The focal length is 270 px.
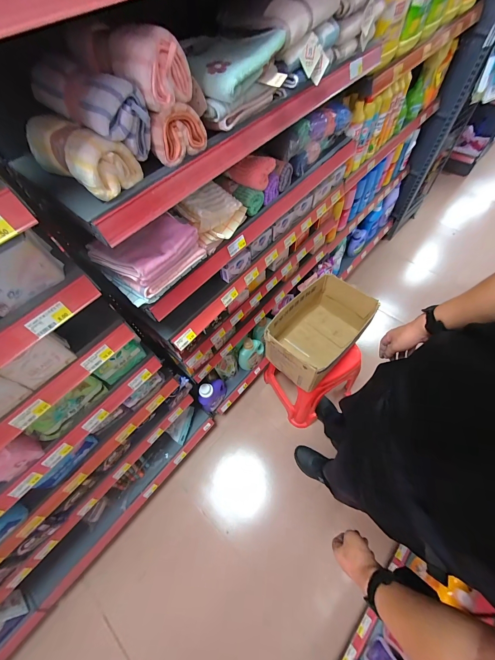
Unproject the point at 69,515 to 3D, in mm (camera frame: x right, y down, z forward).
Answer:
(-568, 591, 845)

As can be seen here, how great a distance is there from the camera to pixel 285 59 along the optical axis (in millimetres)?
495

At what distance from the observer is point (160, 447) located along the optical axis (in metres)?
1.172

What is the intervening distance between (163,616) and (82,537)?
535mm

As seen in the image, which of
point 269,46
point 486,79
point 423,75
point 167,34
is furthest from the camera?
point 486,79

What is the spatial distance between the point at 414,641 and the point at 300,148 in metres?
1.006

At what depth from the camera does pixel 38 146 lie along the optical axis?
414 millimetres

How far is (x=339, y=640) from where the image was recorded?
1146mm

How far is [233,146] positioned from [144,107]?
17.2cm

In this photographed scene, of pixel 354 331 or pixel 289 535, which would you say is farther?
pixel 289 535

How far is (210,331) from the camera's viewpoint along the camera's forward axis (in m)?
0.874

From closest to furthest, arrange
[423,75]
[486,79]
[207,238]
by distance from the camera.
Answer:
[207,238]
[423,75]
[486,79]

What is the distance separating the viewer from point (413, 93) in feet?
3.644

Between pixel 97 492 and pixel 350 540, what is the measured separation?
32.26 inches

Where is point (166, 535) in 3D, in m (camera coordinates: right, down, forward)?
(-0.388, 0.981, 1.269)

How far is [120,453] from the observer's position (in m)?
0.900

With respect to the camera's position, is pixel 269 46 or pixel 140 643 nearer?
pixel 269 46

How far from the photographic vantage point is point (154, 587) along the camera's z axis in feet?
3.966

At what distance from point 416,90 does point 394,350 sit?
1.218 m

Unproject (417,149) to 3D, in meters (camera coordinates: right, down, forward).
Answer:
(0.970, -1.026, 1.511)

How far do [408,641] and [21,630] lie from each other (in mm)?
1348

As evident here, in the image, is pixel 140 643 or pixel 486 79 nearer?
pixel 140 643

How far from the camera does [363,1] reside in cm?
55.8
